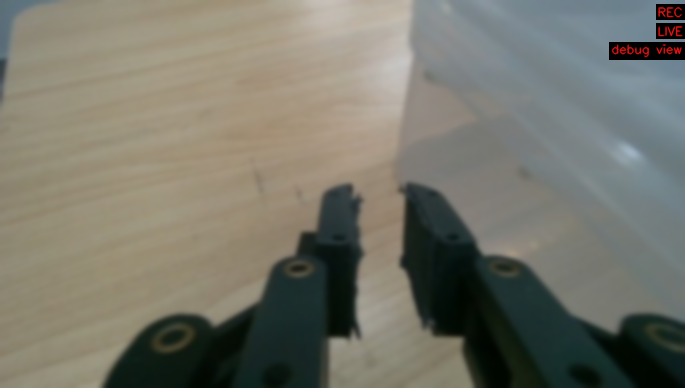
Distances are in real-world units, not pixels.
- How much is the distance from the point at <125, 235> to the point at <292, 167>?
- 10.3 cm
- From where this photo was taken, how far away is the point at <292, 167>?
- 22.7 cm
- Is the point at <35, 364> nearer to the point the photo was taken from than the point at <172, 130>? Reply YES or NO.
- YES
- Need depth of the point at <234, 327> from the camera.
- 6.6 cm
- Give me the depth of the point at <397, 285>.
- 18.4 cm
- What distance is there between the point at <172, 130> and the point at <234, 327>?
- 21.2 cm
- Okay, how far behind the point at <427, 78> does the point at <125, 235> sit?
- 3.4 cm
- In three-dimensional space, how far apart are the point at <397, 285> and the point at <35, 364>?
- 17.2 cm
